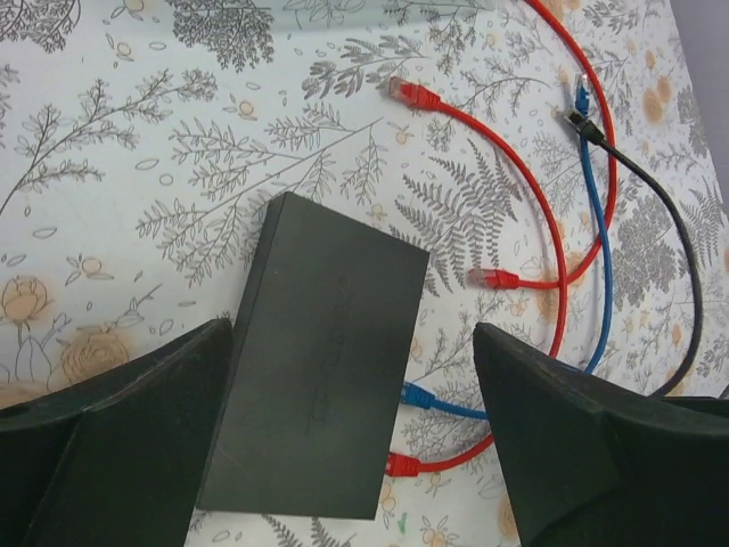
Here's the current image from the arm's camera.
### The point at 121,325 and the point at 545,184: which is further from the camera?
The point at 545,184.

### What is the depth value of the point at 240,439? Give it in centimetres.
21.1 cm.

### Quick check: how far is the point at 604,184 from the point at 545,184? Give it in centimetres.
9.0 cm.

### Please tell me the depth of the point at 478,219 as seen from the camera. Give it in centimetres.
33.7 cm.

